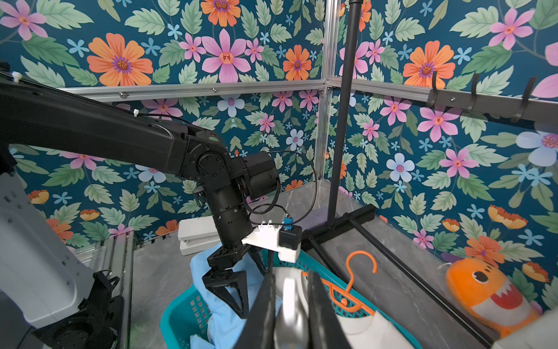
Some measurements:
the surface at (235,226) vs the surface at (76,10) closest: surface at (235,226)
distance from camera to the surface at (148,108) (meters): 0.544
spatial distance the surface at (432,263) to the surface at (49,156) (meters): 0.994
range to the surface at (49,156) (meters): 0.490
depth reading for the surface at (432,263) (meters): 0.534
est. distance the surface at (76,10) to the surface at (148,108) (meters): 0.203
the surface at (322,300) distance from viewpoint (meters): 0.073
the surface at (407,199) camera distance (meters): 0.594
